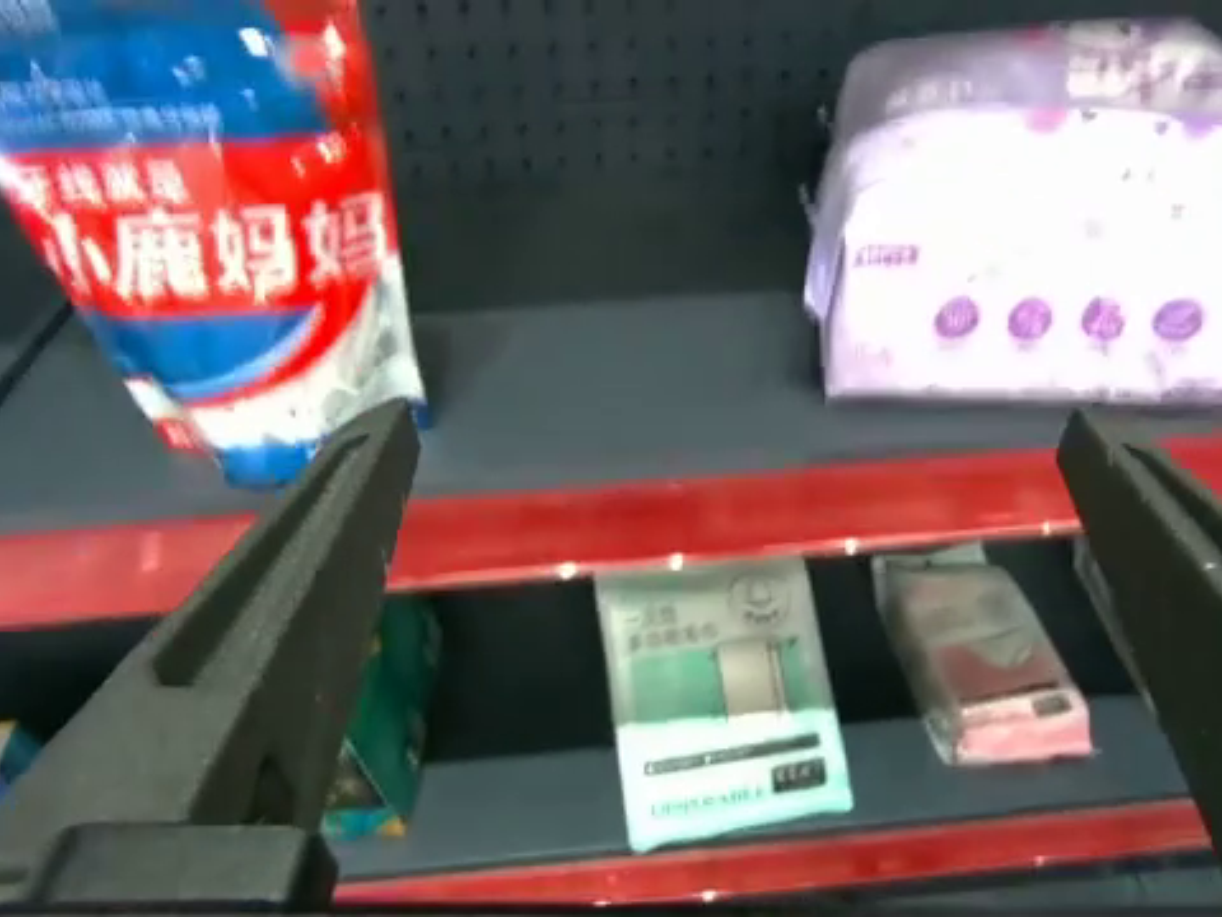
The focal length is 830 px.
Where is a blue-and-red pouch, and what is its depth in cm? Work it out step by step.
Pixel: (199, 243)
Opposite edges: (38, 251), (390, 197)
Size in pixels = sqrt((390 - 38)**2 + (251 - 197)**2) = 356 px
Actual size ~ 13.2 cm
Distance = focal length * actual size / size in pixels = 830 * 13.2 / 356 = 30.8 cm
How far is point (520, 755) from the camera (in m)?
0.658
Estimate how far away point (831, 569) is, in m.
0.784
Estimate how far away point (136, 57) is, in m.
0.276
